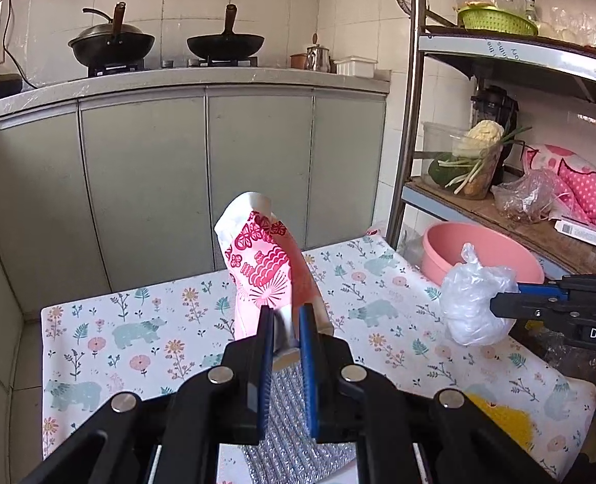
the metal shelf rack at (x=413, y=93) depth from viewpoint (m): 0.682
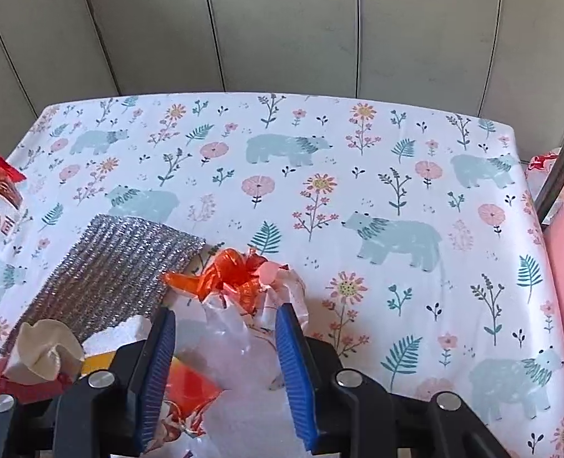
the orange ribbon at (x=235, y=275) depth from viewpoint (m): 0.155
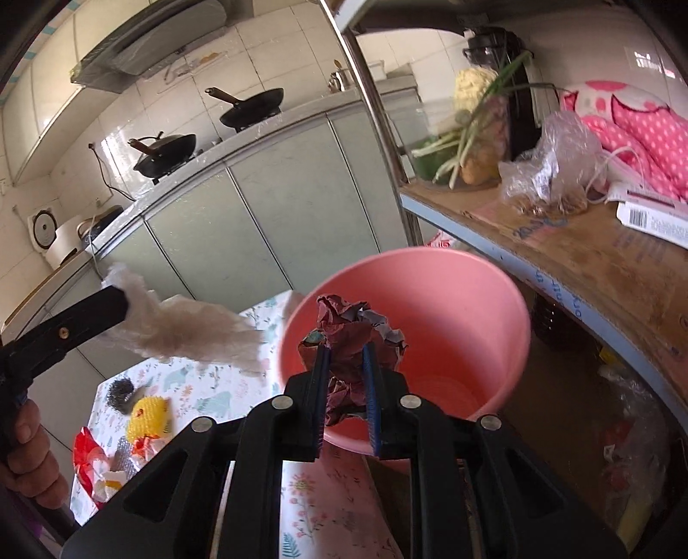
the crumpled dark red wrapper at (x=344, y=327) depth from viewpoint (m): 0.127
